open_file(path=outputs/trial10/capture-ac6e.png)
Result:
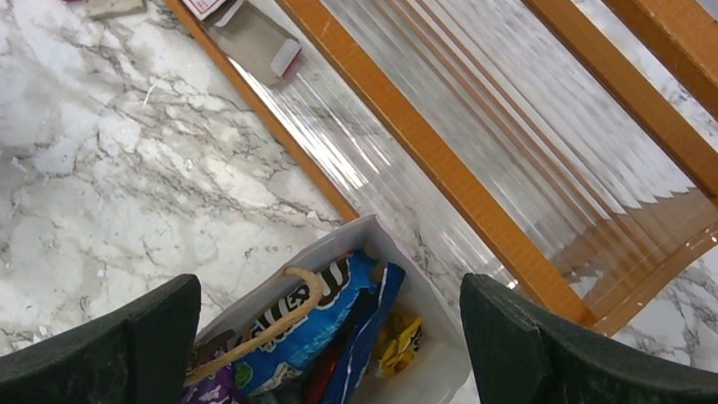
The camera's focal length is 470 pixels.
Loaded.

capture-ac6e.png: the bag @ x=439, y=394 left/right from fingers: right: 2.0 in
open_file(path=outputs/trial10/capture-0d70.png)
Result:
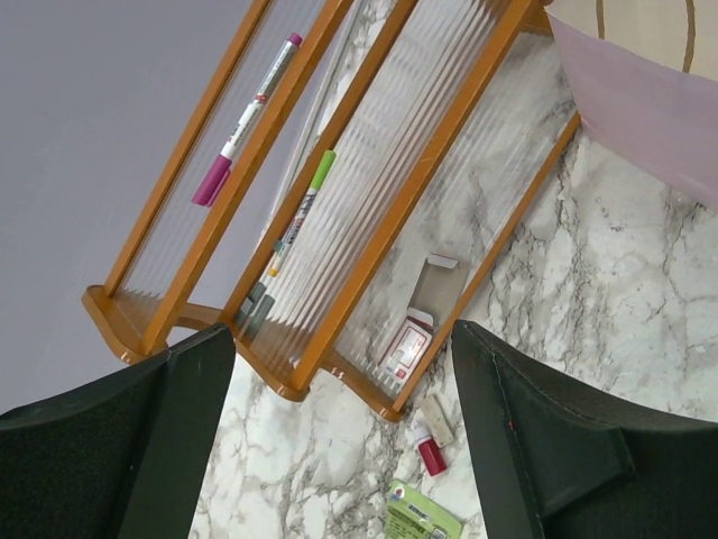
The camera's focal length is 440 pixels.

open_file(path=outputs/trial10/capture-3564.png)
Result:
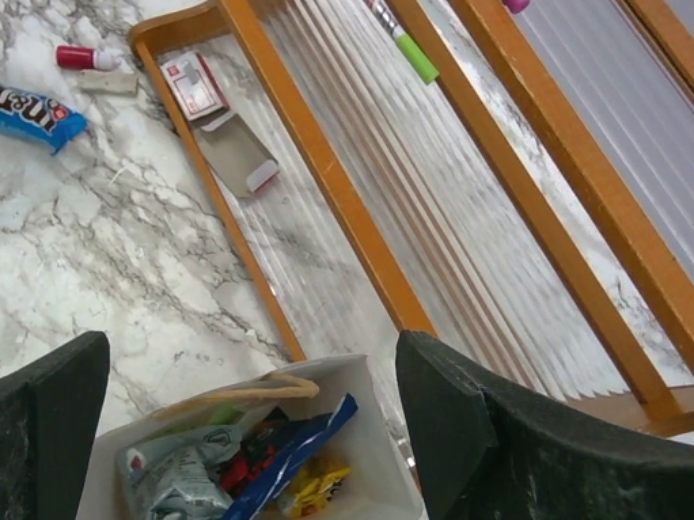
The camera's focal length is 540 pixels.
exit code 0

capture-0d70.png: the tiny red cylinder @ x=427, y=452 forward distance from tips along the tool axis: 2.9 in
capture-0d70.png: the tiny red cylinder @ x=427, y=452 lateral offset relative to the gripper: right: 3.0 in
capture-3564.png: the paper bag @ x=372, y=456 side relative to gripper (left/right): right
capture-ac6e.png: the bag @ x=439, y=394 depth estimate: 9.0 in
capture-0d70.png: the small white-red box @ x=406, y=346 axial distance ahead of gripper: 7.1 in
